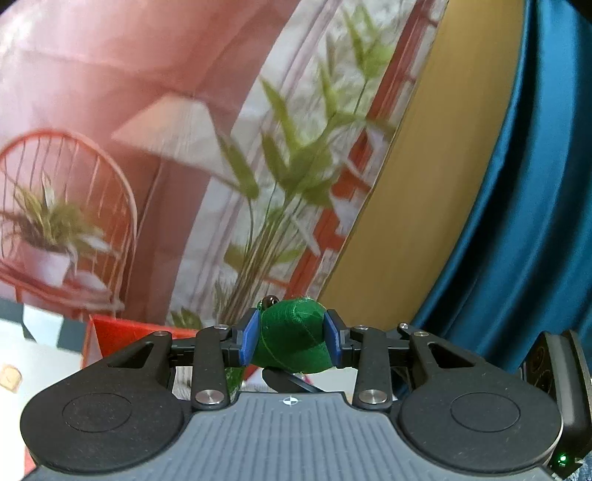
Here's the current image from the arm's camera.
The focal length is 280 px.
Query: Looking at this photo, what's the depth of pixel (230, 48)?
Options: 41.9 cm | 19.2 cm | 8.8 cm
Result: 41.9 cm
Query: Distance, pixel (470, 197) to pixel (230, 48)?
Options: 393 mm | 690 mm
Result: 690 mm
